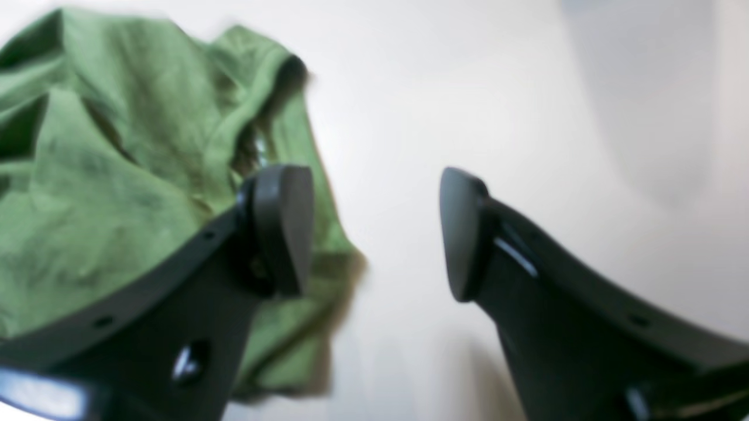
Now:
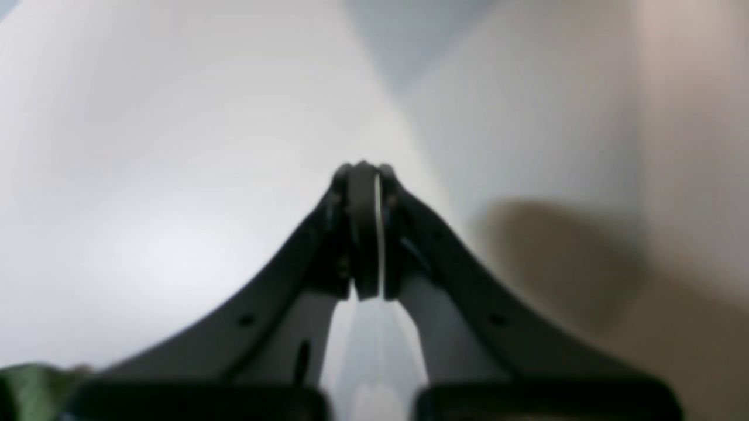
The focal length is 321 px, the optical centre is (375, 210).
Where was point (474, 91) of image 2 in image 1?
[624, 23]
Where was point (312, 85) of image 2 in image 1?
out of view
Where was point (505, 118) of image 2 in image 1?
[640, 48]
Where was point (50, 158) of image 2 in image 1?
out of view
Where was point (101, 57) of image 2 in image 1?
out of view
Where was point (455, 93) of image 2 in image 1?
[610, 20]
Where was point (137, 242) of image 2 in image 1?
[346, 32]
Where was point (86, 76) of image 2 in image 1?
out of view
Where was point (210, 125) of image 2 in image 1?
out of view
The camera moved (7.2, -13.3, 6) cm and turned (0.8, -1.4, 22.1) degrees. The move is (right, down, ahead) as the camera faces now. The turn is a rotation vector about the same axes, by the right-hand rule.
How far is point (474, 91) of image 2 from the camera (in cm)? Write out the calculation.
Same point in image 1: (624, 23)
Lens distortion: small
Corrected for the turn = (624, 23) rotated by (-0.8, 1.4, -22.1) degrees = (545, -56)
Parallax in y = -56 - 91 = -147 px
Pixels from centre = -56 - 210 = -266 px
Depth = (focal length * move down - pixels from centre * move ahead) / parallax = (321 * (-13.3) - (-266) * 6) / (-147) = (-4269.3 - (-1596)) / (-147) = -2673.3 / (-147) = 18.2 cm
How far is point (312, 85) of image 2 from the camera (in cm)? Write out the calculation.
Same point in image 1: out of view, so can't triangulate
Depth ~ 19.0 cm
